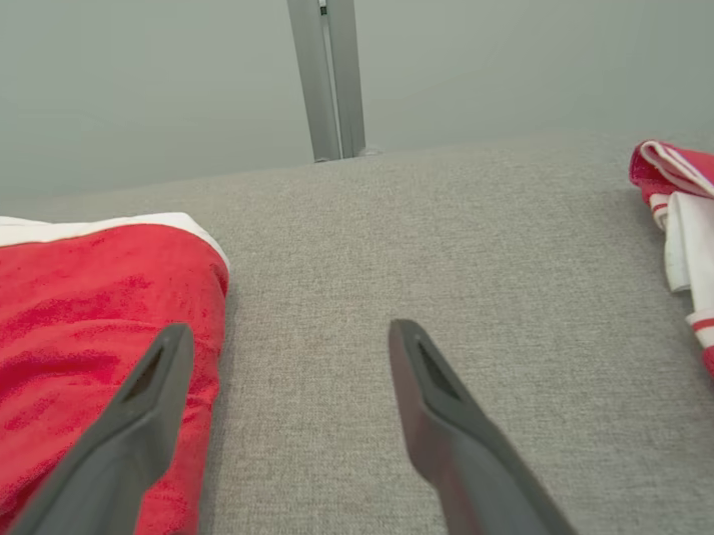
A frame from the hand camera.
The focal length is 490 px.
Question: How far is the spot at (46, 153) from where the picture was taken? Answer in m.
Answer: about 0.695 m

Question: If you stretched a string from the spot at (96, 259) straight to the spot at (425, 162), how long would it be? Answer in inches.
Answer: about 10.0 in

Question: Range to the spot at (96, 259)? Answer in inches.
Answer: about 8.2 in

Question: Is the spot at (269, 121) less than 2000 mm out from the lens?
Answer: yep

